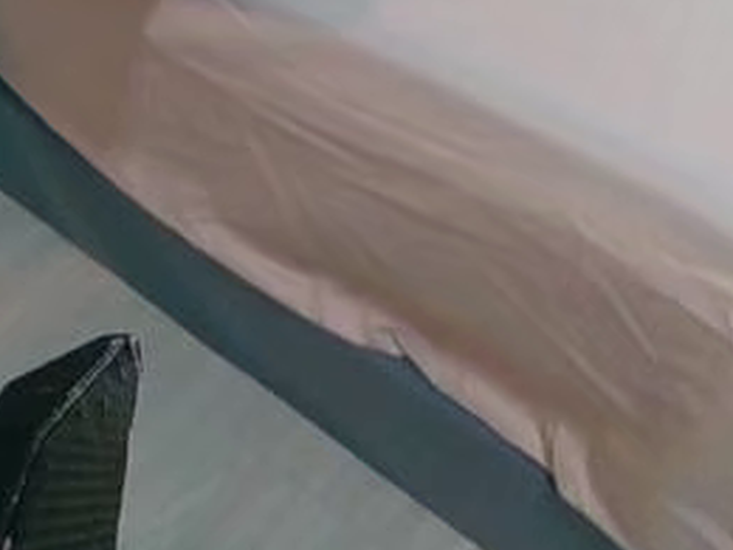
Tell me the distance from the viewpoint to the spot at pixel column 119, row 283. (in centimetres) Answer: It's roughly 93.2 cm from the lens.
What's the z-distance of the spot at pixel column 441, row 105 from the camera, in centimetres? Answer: Approximately 45.4 cm.
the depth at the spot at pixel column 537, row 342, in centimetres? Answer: Looks like 50.4 cm.
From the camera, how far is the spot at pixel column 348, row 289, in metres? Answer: It's 0.621 m away.
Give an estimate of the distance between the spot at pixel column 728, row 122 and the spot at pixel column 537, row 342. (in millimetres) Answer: Close to 130 mm.
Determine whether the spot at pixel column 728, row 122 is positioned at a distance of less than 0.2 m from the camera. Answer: no
